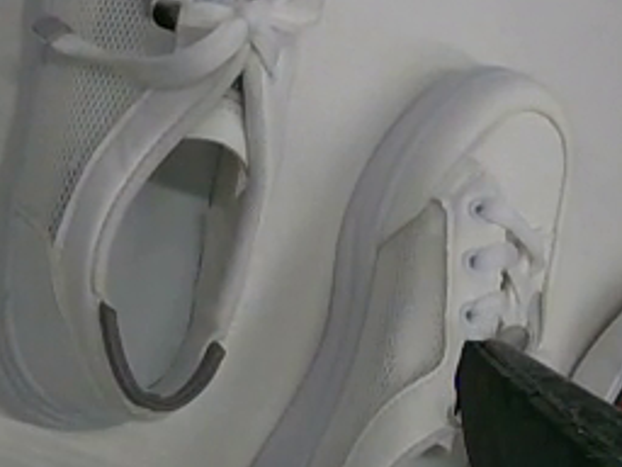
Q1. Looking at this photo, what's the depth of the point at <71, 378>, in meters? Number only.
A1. 0.256

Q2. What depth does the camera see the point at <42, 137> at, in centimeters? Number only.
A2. 27.7

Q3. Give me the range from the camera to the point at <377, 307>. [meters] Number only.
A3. 0.339

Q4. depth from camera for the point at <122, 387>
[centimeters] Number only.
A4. 23.9

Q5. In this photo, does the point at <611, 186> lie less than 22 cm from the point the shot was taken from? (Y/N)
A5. N.

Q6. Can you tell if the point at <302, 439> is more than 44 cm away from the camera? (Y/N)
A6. N.

